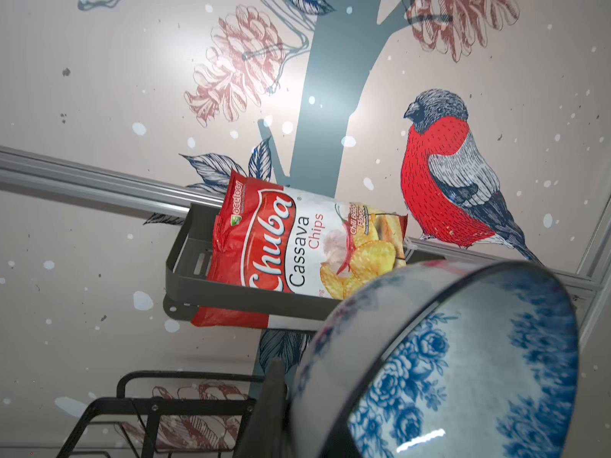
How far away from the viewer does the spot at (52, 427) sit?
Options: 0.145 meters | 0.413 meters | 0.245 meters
0.413 meters
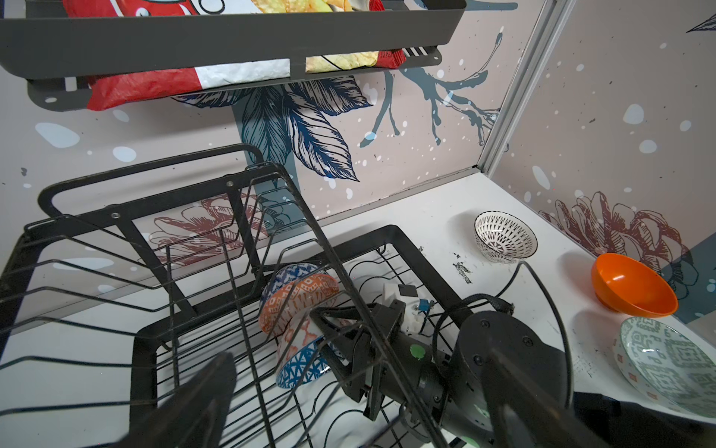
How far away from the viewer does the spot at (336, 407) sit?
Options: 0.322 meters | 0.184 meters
0.322 meters
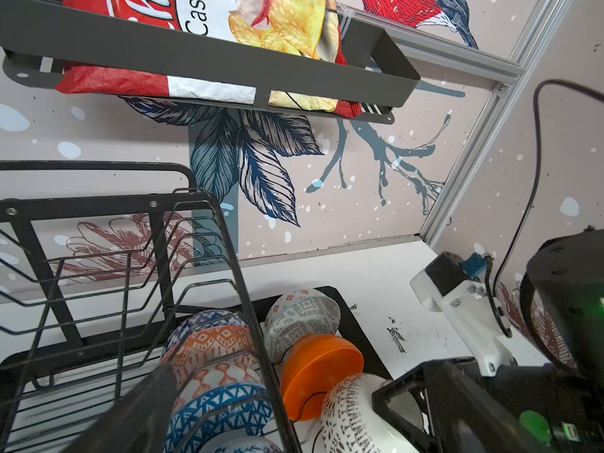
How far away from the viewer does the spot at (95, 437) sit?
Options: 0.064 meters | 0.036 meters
0.064 meters
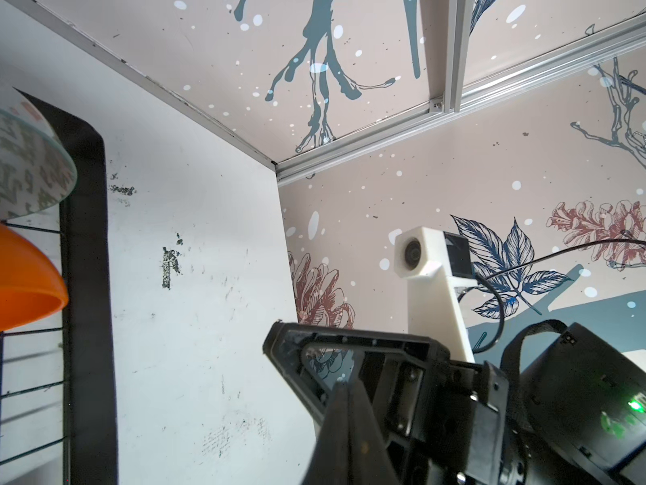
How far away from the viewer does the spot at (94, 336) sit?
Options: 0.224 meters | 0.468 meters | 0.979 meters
0.224 meters
